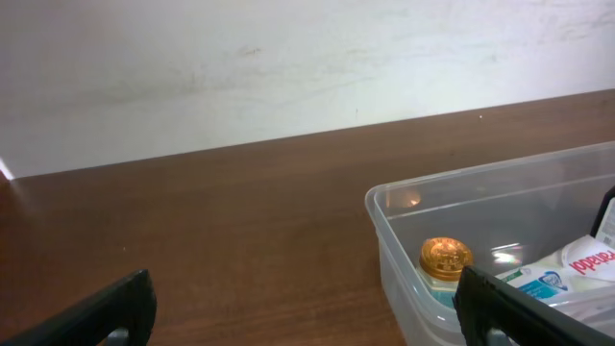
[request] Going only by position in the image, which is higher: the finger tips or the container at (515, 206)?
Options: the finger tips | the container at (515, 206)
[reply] the container at (515, 206)
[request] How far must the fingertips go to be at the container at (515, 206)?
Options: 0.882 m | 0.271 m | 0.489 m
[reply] 0.271 m
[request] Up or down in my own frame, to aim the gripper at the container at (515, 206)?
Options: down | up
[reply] down
